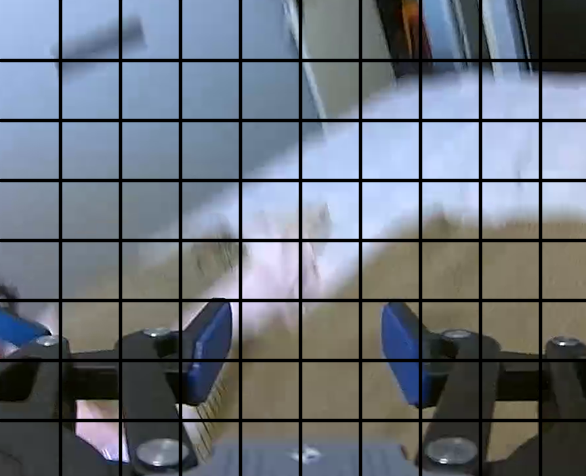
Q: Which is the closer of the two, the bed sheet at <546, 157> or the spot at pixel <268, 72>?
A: the bed sheet at <546, 157>
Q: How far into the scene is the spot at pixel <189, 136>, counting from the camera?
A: 207 cm
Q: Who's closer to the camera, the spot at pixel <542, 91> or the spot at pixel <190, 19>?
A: the spot at pixel <542, 91>
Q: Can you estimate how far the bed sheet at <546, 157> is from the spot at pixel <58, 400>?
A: 118 cm
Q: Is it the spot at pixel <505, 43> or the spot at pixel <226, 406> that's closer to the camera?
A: the spot at pixel <226, 406>
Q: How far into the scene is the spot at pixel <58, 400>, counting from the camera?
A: 7 cm
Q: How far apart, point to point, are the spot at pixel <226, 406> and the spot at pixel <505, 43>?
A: 234 cm
